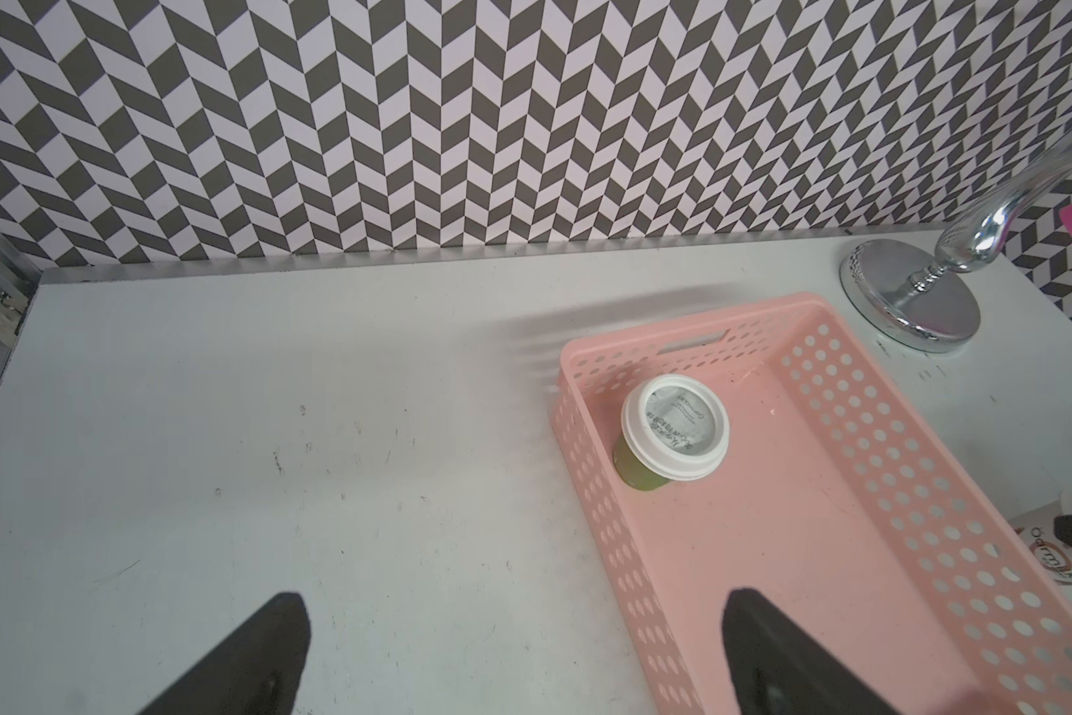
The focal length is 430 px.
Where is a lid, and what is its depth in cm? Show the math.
Position in the image: (674, 417)
Endpoints: (622, 427), (728, 427)
Span in the image = 728 - 622 = 106 px
Actual span ~ 7.1 cm
Depth = focal length * actual span / span in the image = 430 * 7.1 / 106 = 28.8 cm
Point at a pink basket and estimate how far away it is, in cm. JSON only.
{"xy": [838, 514], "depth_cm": 36.3}
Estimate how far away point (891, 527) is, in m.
0.346
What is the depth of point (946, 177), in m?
0.553
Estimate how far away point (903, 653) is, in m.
0.313
